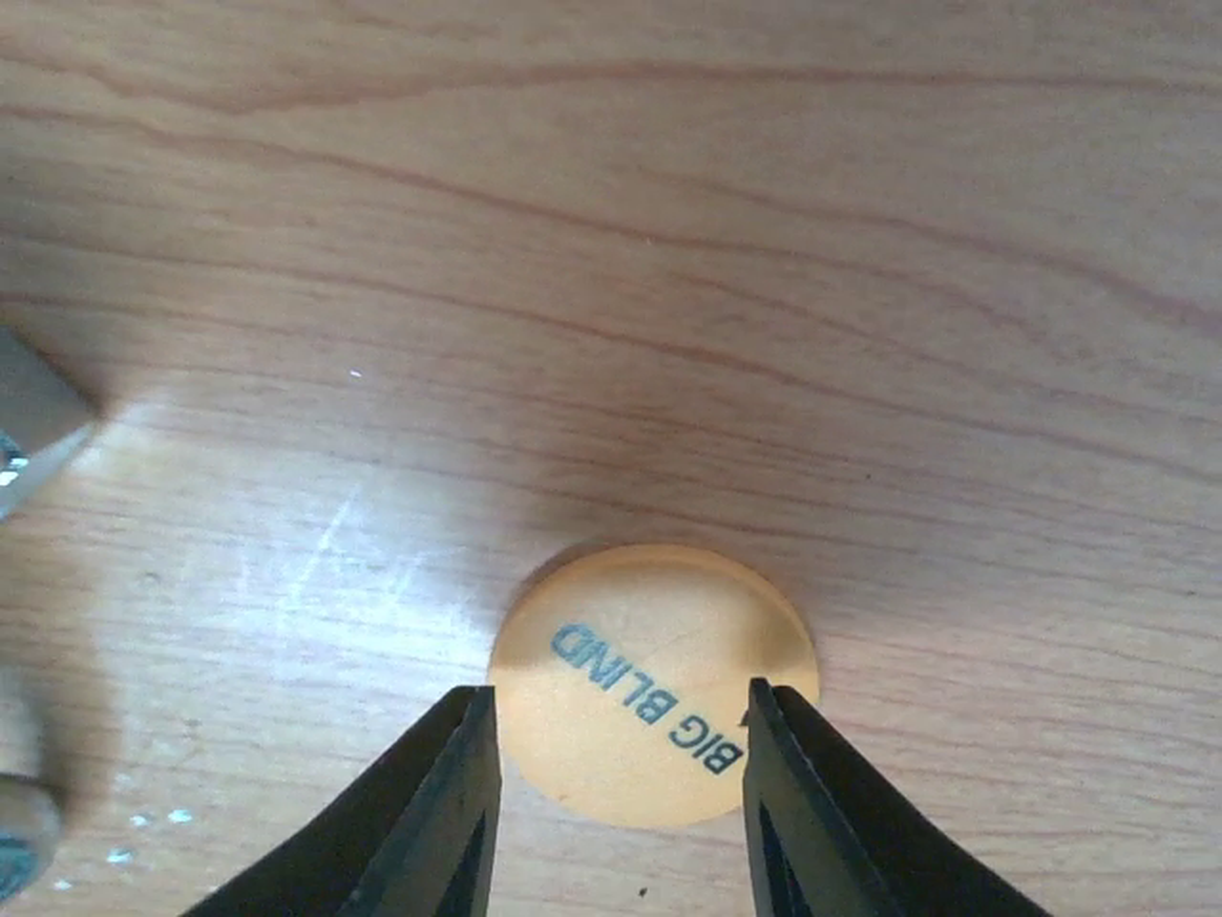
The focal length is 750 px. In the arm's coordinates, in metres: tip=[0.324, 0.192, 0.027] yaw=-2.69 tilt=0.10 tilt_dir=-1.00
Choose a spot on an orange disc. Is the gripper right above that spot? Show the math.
Orange disc: at (631, 654)
Where the gripper would land: (621, 675)
Error right in the picture ≈ 0.001 m
Error up in the picture ≈ 0.003 m
Picture right, in the arm's axes = (cos(yaw), sin(yaw)) = (cos(-2.69), sin(-2.69)) = (-0.900, -0.436)
Picture up, in the arm's axes = (-sin(yaw), cos(yaw)) = (0.436, -0.900)
Move = error right · picture right + error up · picture up = 0.001 · (-0.900, -0.436) + 0.003 · (0.436, -0.900) = (0.000, -0.003) m
Target = tip + move = (0.324, 0.192) + (0.000, -0.003) = (0.324, 0.189) m
Distance to move = √(0.000² + (-0.003)²) = 0.003 m
Lined up (within 0.02 m)? 0.003 < 0.02, so yes
